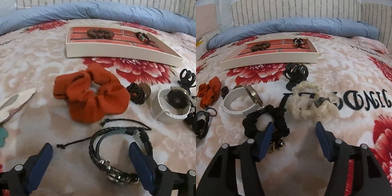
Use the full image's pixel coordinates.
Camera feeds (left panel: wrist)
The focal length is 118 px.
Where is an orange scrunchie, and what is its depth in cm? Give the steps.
Position in the image: (90, 95)
Edge pixels: (82, 70), (100, 119)
Apparent span = √((100 − 82)² + (119 − 70)²) = 52 px
Physical span ≈ 6.2 cm
Depth = focal length × physical span ÷ apparent span = 118 × 6.2 ÷ 52 = 14.1 cm
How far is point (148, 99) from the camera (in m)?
0.169
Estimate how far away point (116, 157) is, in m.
0.115
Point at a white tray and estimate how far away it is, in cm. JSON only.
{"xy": [109, 52], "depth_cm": 23.0}
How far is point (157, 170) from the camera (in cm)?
6.5
